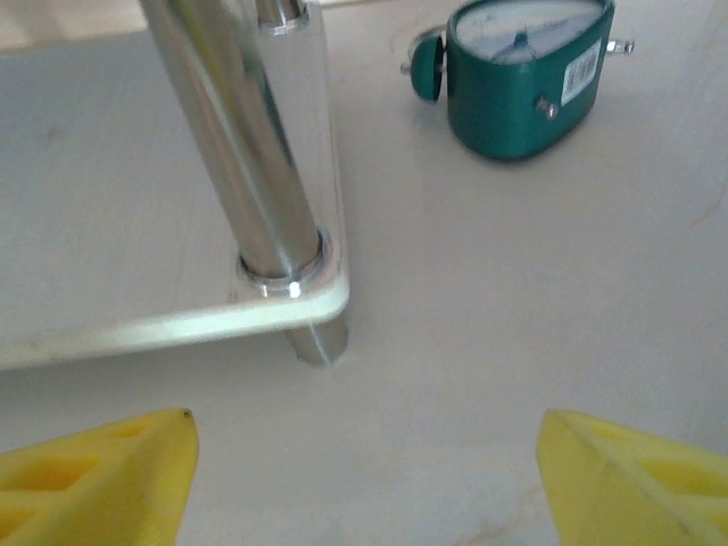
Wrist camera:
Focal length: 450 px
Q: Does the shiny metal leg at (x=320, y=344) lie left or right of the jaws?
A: Looks like left.
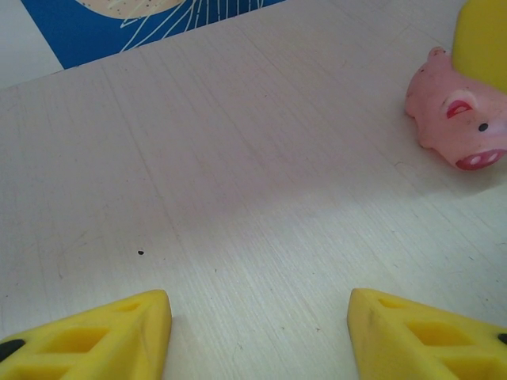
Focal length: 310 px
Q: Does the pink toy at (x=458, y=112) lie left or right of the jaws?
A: Looks like right.
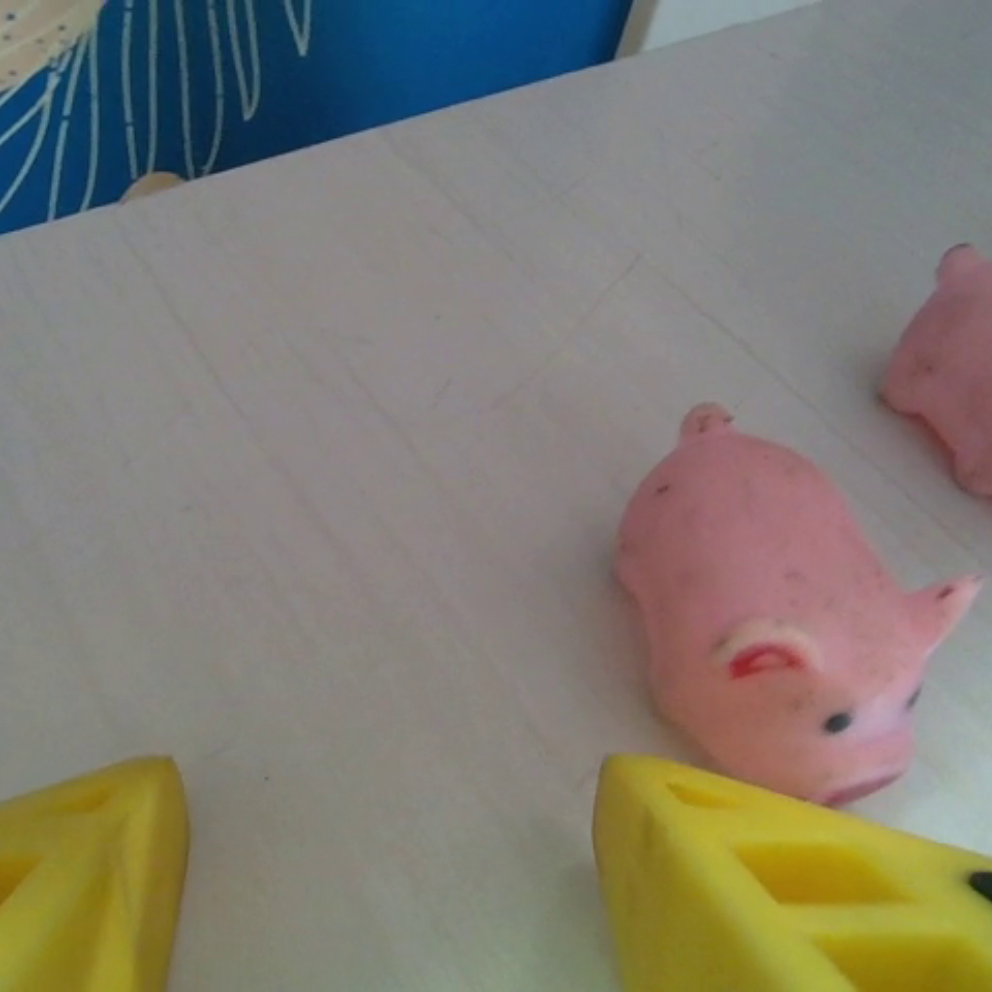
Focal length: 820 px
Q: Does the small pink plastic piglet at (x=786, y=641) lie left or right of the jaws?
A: Looks like right.
